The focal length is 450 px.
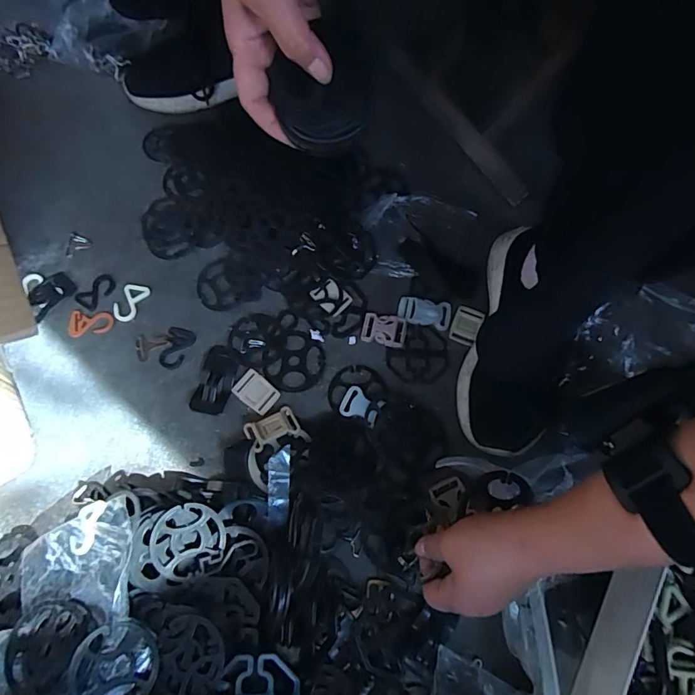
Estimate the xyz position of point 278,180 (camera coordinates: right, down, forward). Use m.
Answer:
(-0.079, -0.191, 0.518)

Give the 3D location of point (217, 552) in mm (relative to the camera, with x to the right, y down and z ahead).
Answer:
(-108, 171, 379)

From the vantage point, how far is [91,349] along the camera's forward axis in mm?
470

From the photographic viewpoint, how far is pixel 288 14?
253mm

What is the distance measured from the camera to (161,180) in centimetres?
53.5

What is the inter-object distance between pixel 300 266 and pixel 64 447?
0.961 feet

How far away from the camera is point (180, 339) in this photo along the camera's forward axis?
0.47 meters

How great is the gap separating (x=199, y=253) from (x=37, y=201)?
0.654 ft

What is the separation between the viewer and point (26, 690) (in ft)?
1.11

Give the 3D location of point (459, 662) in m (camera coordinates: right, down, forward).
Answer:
(0.094, 0.266, 0.382)

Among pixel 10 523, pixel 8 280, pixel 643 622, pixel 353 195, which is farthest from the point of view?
pixel 353 195

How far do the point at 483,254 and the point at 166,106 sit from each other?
0.43m

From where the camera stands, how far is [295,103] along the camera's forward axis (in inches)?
11.34

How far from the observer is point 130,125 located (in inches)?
21.88

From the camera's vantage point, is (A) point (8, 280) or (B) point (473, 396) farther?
(B) point (473, 396)

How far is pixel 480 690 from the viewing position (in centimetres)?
37.3

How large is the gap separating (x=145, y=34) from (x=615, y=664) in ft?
2.71

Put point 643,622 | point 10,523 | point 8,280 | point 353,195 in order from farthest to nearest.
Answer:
point 353,195, point 10,523, point 643,622, point 8,280

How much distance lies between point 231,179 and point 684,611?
22.86 inches

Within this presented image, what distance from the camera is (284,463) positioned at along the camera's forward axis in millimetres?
388

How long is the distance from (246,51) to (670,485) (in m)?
0.34

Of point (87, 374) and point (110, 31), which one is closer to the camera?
point (87, 374)

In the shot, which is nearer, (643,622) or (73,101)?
(643,622)
